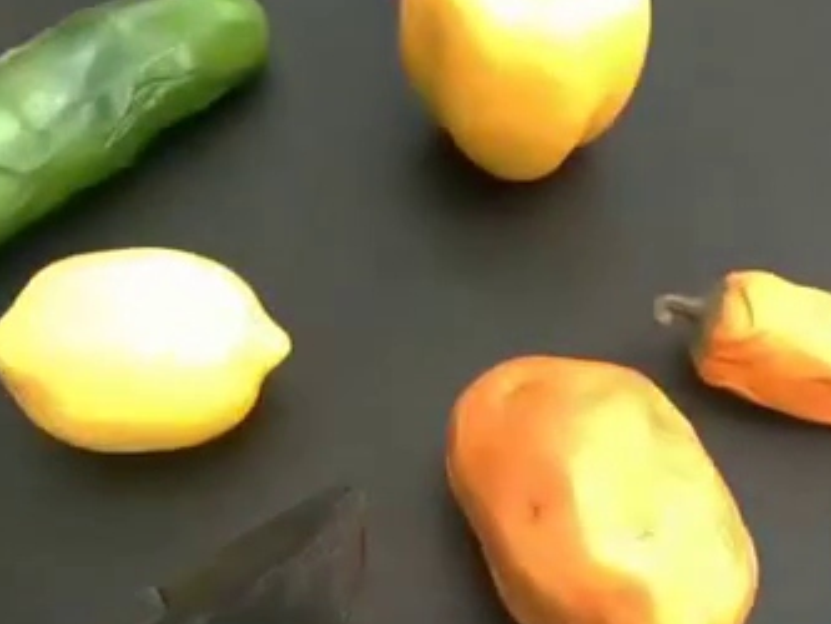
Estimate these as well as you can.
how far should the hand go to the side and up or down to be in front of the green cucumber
You'd go 158 millimetres to the left and 44 millimetres up.
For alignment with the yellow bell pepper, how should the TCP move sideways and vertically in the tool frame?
About 15 millimetres to the left and 75 millimetres up.
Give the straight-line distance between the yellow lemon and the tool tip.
approx 141 millimetres
